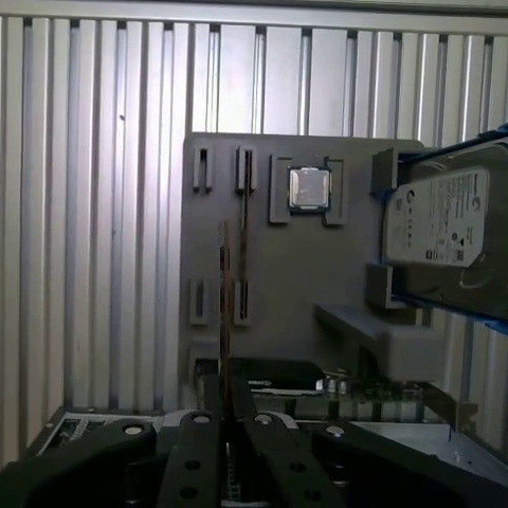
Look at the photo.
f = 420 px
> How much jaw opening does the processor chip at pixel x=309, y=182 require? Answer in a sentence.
The processor chip at pixel x=309, y=182 is approximately 33 mm in width.
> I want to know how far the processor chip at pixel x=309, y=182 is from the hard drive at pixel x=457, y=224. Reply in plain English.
Straight-line distance, the processor chip at pixel x=309, y=182 to the hard drive at pixel x=457, y=224: 116 mm.
